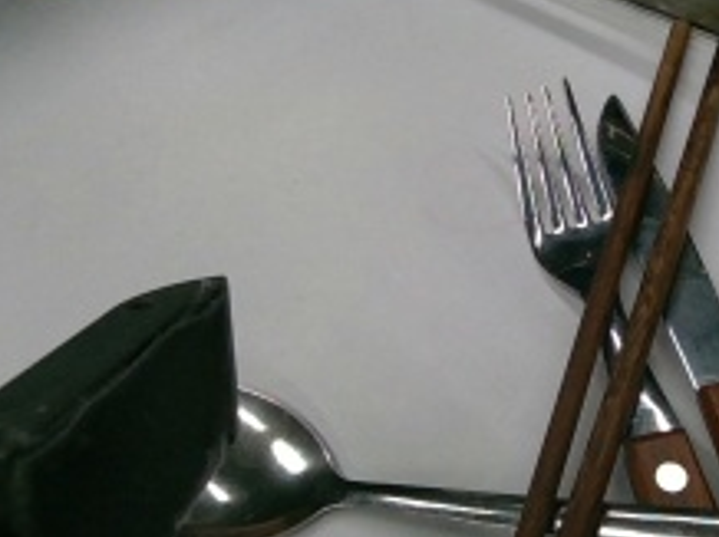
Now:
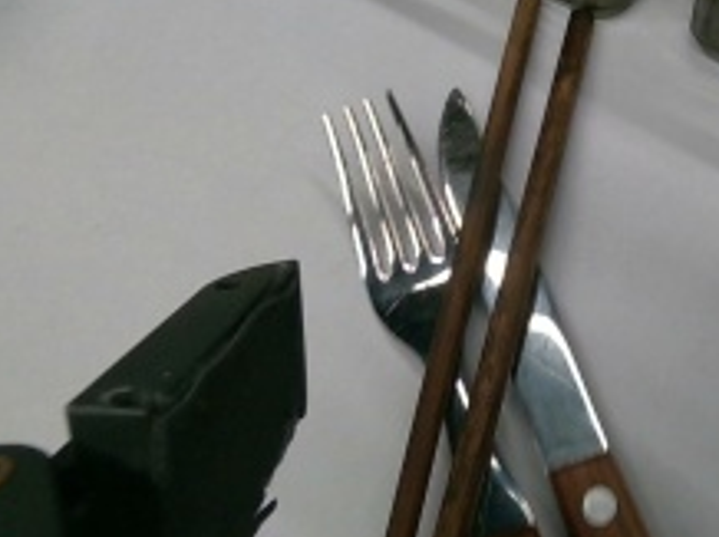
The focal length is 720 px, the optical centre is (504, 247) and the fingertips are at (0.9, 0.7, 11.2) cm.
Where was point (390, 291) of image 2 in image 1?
[551, 244]
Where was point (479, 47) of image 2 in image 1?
[635, 67]
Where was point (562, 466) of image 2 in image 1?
[711, 384]
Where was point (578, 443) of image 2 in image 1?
out of view
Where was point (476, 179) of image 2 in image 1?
[632, 163]
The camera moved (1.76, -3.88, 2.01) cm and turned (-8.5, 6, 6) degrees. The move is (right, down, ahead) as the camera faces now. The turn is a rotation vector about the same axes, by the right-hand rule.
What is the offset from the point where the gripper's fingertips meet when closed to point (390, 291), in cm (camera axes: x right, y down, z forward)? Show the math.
Match in image 1: (551, 244)
Lens distortion: small
Without the rotation = (551, 244) rotated by (8.5, -6, -6) degrees = (469, 135)
Disparity in y = 135 − 291 = -156 px
Pixels from centre = 135 − 247 = -112 px
Depth = (focal length × move down − pixels from centre × move ahead) / disparity = (720 × (-3.88) − (-112) × 2.01) / (-156) = (-2793.6 − (-225.12)) / (-156) = -2568.48 / (-156) = 16.5 cm
Right of the camera = (x − centre x) × depth / focal length = (390 − 504) × 16.5 / 720 = -2.6 cm
Down from the camera = (y − centre y) × depth / focal length = (291 − 247) × 16.5 / 720 = 1.0 cm
From the fingertips = (right, down, depth) − fingertips = (-2.6, 1.0, 16.5) − (0.9, 0.7, 11.2) = (-3.5, 0.3, 5.3) cm
Between the fingers? no
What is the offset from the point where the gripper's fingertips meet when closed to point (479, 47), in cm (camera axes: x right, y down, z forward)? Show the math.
Match in image 1: (635, 67)
Lens distortion: small
Without the rotation = (635, 67) rotated by (8.5, -6, -6) degrees = (537, -58)
Disparity in y = -58 − 47 = -105 px
Pixels from centre = -58 − 247 = -305 px
Depth = (focal length × move down − pixels from centre × move ahead) / disparity = (720 × (-3.88) − (-305) × 2.01) / (-105) = (-2793.6 − (-613.05)) / (-105) = -2180.55 / (-105) = 20.8 cm
Right of the camera = (x − centre x) × depth / focal length = (479 − 504) × 20.8 / 720 = -0.7 cm
Down from the camera = (y − centre y) × depth / focal length = (47 − 247) × 20.8 / 720 = -5.8 cm
From the fingertips = (right, down, depth) − fingertips = (-0.7, -5.8, 20.8) − (0.9, 0.7, 11.2) = (-1.6, -6.5, 9.6) cm
Between the fingers? no
